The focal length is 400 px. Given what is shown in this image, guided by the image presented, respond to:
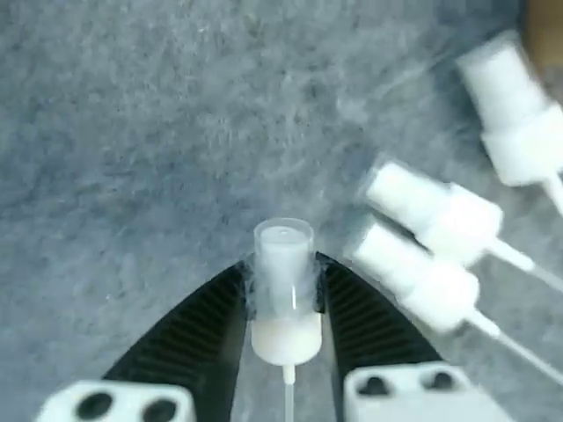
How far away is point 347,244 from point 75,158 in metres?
0.106

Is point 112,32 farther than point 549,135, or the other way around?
point 112,32

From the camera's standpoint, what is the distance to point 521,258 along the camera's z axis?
13.9 centimetres

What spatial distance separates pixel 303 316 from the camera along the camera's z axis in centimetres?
12.2

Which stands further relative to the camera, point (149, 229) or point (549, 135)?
point (149, 229)

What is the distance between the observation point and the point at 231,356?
0.102 meters

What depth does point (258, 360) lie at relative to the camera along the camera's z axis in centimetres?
16.1

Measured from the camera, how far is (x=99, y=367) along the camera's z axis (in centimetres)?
17.0

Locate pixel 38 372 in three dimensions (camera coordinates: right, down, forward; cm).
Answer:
(-10.6, 7.1, 17.4)

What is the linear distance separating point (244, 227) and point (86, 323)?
0.080 m

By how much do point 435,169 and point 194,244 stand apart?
91 mm

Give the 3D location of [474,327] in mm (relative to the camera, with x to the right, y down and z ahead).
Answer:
(71, 43, 147)

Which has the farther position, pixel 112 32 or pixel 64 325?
pixel 64 325

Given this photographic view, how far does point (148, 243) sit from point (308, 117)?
77mm

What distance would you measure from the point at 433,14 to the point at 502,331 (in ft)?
0.370

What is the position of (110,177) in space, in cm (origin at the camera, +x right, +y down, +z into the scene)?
(-6.4, -1.3, 14.9)

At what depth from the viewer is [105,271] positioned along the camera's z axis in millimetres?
158

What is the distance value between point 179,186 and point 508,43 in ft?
0.374

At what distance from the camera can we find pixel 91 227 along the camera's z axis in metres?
0.154

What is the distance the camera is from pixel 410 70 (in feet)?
0.423

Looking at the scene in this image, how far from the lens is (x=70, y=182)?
0.151m

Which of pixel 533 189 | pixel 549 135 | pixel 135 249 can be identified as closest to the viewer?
pixel 549 135

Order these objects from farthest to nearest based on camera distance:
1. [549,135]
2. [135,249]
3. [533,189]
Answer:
[135,249] > [533,189] > [549,135]
